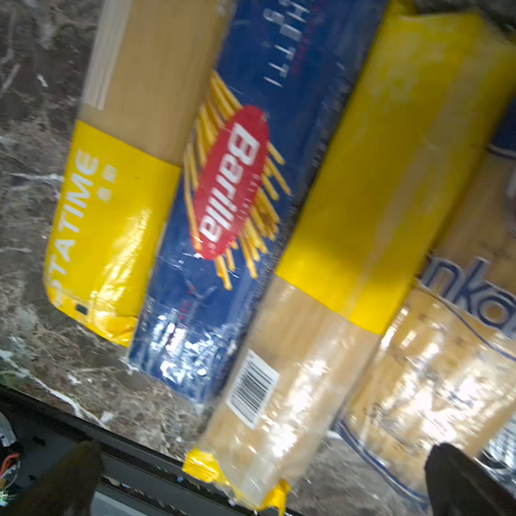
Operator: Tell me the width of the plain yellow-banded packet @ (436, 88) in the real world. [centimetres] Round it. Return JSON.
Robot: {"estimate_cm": 7}
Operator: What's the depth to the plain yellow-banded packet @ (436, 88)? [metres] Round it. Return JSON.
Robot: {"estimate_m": 0.16}
